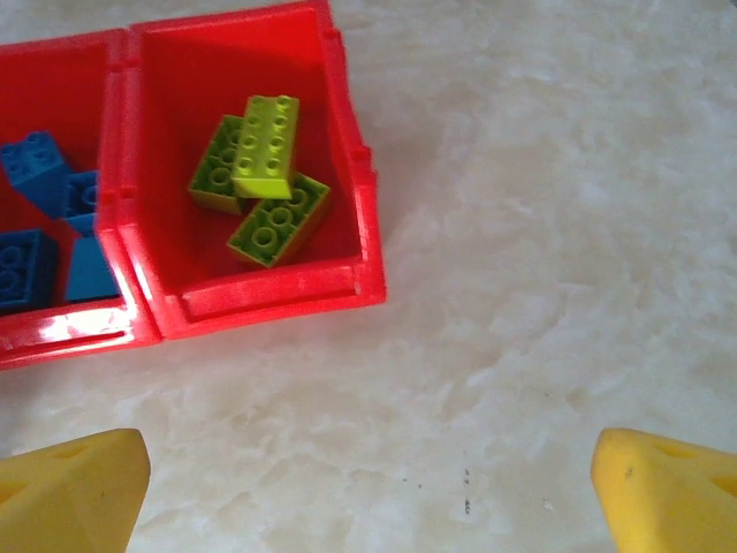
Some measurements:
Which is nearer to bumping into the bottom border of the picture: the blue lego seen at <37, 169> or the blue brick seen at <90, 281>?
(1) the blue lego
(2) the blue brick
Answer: 2
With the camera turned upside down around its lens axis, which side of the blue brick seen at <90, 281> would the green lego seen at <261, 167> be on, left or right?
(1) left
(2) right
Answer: 1
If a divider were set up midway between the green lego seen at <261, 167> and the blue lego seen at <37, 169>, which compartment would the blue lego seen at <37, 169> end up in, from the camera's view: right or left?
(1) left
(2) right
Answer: 1
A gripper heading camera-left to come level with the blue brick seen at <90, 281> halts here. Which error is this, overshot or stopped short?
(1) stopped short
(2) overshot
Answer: 1
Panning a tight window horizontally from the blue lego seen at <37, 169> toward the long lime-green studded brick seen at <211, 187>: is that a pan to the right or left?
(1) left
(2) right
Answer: 2
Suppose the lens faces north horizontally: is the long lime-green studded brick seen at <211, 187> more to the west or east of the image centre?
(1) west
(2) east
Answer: 1
